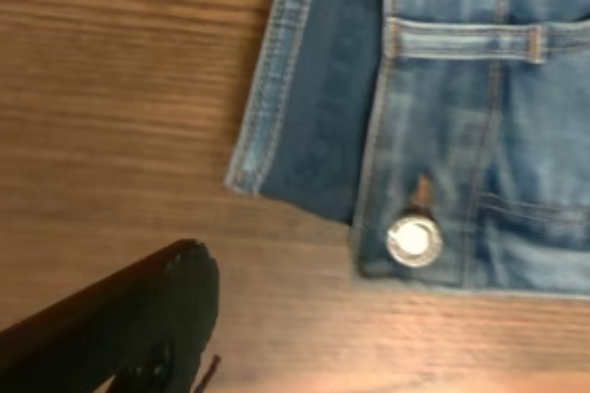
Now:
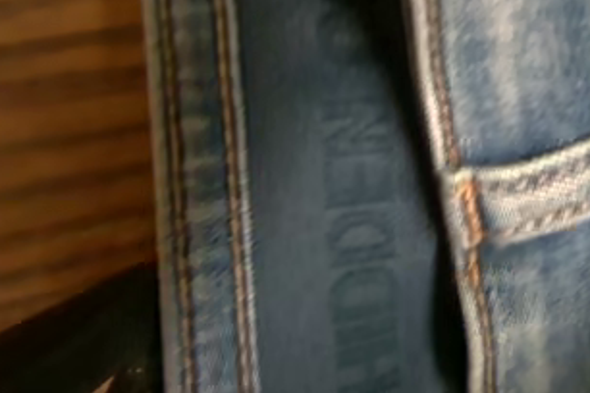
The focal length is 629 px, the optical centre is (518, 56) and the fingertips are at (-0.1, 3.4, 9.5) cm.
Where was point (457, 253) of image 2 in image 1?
[383, 56]
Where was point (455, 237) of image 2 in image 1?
[384, 48]
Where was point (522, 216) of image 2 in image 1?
[413, 45]
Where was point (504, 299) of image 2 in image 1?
[396, 81]
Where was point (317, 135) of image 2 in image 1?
out of view
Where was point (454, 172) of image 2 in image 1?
[390, 17]
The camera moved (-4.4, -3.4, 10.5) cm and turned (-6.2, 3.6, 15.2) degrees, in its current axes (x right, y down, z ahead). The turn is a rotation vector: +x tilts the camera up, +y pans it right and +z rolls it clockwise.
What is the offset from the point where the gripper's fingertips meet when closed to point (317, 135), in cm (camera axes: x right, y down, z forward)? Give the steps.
In image 1: out of view, so can't triangulate
Estimated depth ≈ 9.3 cm
Right of the camera = (x − centre x) × depth ÷ focal length = (317 − 518) × 9.3 ÷ 629 = -3.0 cm
Down from the camera = (y − centre y) × depth ÷ focal length = (135 − 56) × 9.3 ÷ 629 = 1.2 cm
From the fingertips = (right, down, depth) − fingertips = (-3.0, 1.2, 9.3) − (-0.1, 3.4, 9.5) = (-2.9, -2.2, -0.2) cm
Between the fingers? no
